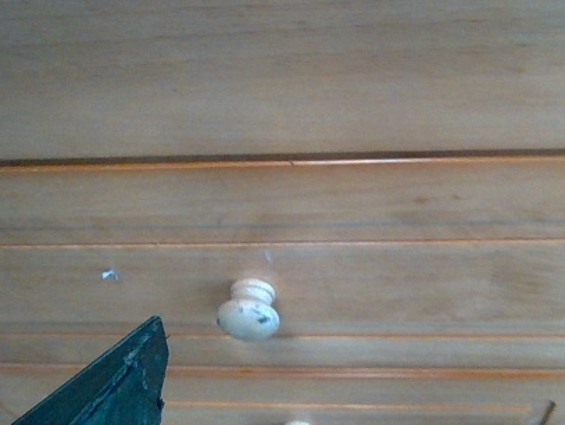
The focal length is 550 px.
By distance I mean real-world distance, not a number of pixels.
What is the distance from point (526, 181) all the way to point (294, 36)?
0.285 ft

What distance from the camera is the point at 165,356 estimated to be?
0.340 ft

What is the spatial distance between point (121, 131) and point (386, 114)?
0.260 ft

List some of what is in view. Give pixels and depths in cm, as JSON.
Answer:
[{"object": "drawer", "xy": [421, 284], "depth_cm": 21.5}]

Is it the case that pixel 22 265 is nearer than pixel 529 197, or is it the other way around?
pixel 529 197

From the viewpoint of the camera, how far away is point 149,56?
0.15 m

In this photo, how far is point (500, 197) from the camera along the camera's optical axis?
0.17m

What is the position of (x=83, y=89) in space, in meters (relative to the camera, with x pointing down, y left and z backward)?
(-0.034, 0.055, -0.160)

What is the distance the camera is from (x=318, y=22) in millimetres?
135

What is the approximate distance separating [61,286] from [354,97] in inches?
6.30

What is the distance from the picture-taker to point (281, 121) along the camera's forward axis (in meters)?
0.16

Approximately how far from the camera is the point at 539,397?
283 mm

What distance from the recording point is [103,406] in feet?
0.26

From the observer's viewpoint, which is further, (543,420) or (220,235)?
(543,420)

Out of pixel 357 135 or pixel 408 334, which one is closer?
pixel 357 135

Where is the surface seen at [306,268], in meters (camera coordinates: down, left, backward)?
(0.022, -0.010, -0.216)

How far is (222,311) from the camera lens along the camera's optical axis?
218 millimetres

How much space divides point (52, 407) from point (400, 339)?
193 mm
